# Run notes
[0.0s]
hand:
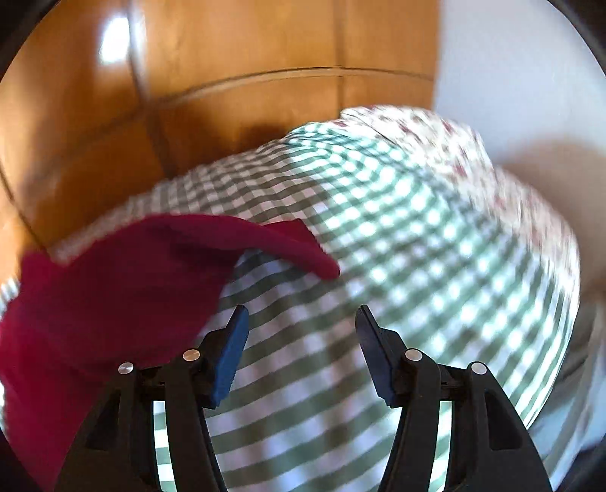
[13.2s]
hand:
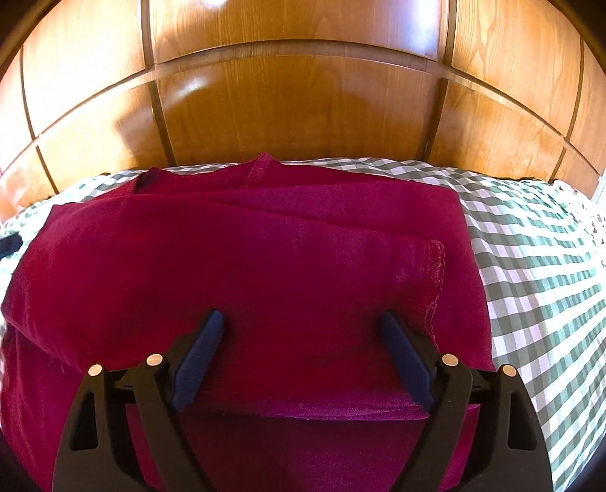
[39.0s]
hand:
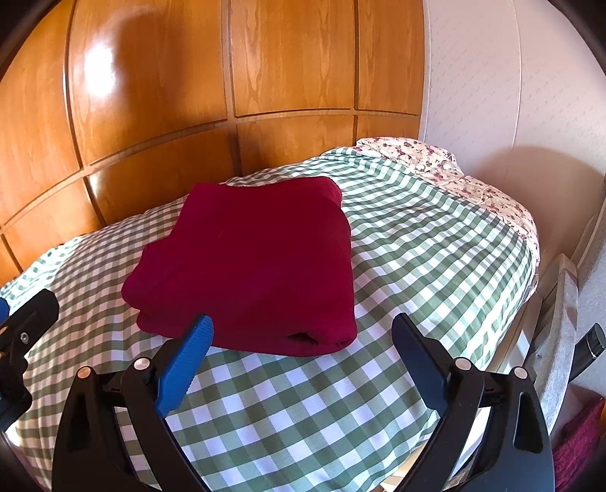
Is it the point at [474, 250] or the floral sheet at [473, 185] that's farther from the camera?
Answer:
floral sheet at [473, 185]
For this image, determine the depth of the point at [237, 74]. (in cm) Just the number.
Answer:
43
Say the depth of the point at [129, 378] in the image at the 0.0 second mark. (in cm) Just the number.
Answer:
5
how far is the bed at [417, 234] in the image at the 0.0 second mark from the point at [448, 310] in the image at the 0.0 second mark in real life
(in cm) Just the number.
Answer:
10
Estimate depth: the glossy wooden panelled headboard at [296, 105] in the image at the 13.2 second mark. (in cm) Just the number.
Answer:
27
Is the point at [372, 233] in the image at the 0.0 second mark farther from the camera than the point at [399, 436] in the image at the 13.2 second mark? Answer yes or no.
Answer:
Yes.
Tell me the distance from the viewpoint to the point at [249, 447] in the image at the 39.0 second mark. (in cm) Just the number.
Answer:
14
